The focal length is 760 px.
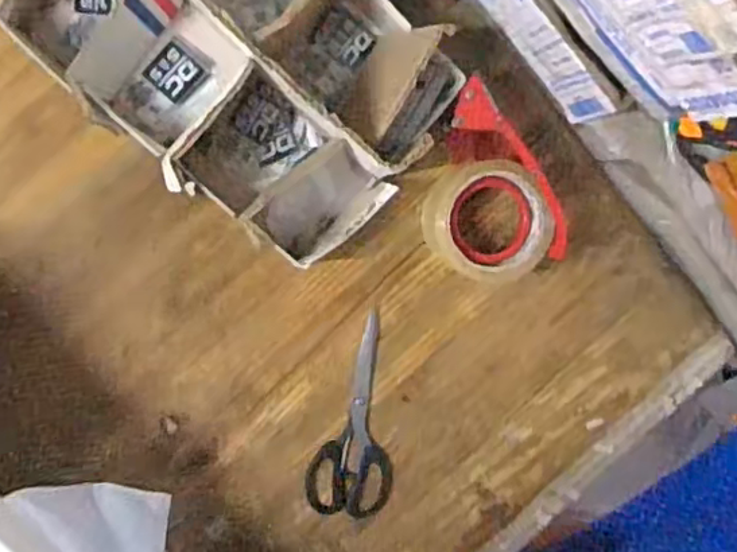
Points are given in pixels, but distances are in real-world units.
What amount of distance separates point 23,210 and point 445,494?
45.4 centimetres

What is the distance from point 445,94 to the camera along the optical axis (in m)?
0.63

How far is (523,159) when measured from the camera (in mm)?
640

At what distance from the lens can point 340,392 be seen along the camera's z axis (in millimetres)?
688

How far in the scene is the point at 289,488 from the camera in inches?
27.25

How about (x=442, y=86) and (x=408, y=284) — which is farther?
(x=408, y=284)

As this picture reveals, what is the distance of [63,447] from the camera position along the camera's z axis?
651 mm

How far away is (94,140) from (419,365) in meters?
0.34

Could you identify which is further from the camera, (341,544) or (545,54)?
(341,544)

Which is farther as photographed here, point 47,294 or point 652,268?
point 652,268

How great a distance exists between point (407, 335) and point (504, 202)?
0.15 m

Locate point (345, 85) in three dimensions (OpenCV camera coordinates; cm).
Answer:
(-2.0, -16.5, 65.7)

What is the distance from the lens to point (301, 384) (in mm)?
684

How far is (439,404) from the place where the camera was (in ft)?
2.32

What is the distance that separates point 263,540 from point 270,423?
4.29 inches

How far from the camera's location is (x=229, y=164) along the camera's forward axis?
25.14 inches

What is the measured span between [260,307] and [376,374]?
0.12 metres

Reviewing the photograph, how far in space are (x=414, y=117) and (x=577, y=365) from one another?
0.940ft

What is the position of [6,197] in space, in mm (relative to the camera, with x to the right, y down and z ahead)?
(-301, -65, 629)

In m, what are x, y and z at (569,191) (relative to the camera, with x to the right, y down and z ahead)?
(0.186, -0.078, 0.707)

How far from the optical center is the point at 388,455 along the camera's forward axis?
27.64 inches
